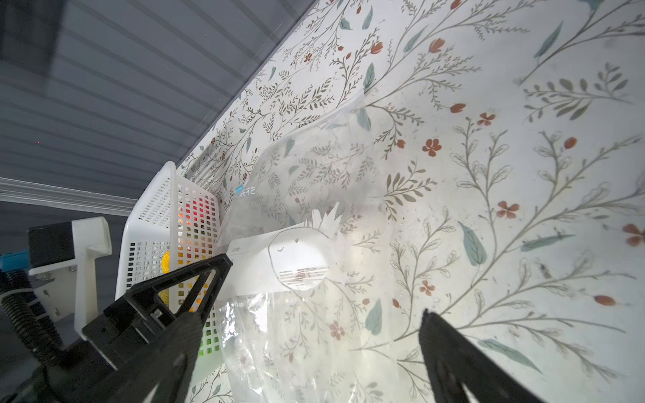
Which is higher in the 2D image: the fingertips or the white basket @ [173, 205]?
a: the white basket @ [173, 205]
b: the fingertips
a
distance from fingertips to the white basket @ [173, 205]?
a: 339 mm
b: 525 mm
a
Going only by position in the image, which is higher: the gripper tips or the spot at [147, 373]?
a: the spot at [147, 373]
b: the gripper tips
b
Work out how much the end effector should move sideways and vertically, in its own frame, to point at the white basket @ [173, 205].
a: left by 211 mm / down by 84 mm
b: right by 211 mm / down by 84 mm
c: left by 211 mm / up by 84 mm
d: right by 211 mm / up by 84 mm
a
